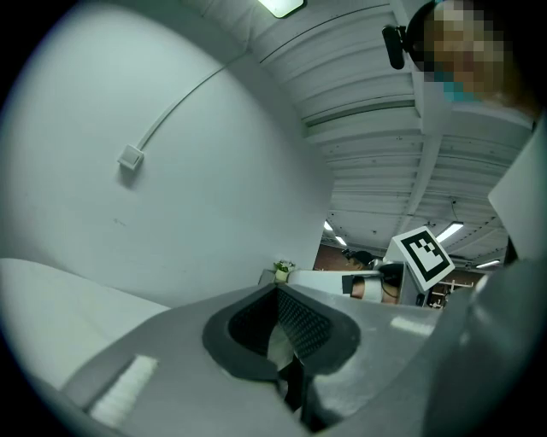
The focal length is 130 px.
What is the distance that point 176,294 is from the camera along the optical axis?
1.548 feet

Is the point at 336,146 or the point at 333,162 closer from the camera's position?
the point at 336,146

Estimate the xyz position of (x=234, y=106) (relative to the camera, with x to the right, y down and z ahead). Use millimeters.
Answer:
(-224, -625, 563)

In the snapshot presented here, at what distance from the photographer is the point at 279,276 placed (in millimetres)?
856

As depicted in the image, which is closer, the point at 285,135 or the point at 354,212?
the point at 285,135

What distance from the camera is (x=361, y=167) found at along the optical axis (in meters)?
1.248

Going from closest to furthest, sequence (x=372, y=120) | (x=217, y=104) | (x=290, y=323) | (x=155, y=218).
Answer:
(x=290, y=323) < (x=155, y=218) < (x=217, y=104) < (x=372, y=120)

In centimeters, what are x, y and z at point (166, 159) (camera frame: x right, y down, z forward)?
(-44.3, -24.4, 40.6)

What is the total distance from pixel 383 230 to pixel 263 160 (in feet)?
9.665

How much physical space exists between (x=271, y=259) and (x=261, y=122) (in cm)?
92.9

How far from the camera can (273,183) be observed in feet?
2.739

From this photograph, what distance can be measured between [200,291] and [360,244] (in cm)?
426.4

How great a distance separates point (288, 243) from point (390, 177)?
1406 mm

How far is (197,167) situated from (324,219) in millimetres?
1331

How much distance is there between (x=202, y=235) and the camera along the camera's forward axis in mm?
557

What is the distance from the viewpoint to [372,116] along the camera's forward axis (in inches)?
26.77

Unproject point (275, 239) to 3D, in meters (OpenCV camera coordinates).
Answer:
(0.004, 0.146, 0.901)

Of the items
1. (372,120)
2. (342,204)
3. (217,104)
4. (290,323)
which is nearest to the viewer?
(290,323)

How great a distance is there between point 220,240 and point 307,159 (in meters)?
0.975

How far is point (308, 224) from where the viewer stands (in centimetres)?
119.8

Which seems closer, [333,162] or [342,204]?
[333,162]

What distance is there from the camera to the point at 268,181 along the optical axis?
804mm

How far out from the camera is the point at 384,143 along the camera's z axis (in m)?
0.854
